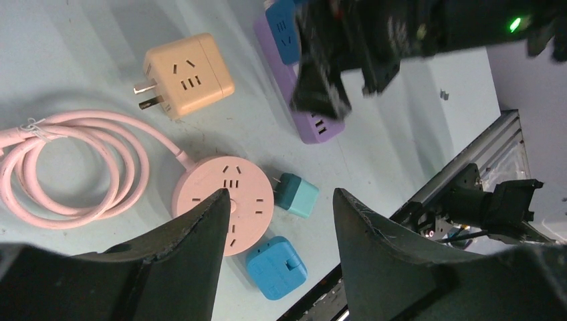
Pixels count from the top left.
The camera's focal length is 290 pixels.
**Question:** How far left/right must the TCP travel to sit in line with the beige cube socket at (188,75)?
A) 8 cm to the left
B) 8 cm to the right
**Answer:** A) 8 cm to the left

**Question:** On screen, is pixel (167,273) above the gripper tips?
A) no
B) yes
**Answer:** A) no

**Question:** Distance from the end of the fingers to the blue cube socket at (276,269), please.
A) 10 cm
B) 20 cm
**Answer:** B) 20 cm

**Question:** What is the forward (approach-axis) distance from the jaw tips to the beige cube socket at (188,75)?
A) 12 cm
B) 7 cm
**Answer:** A) 12 cm

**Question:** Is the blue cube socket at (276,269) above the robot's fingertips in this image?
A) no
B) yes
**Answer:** A) no

